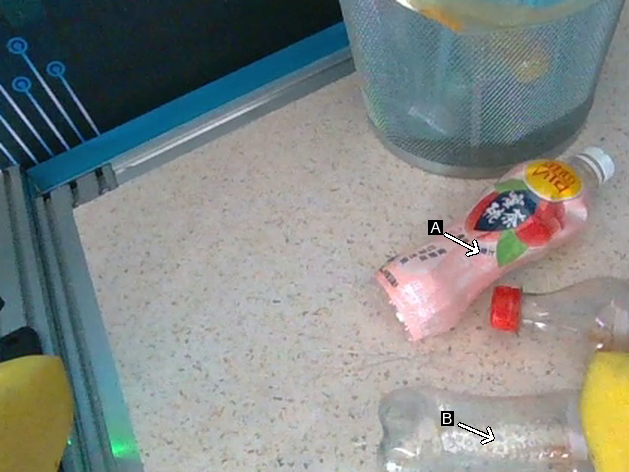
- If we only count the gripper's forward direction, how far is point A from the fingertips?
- 26.7 cm
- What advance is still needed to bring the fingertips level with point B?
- 17.6 cm
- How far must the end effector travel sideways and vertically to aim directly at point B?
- Right: 10.6 cm and down: 23.2 cm
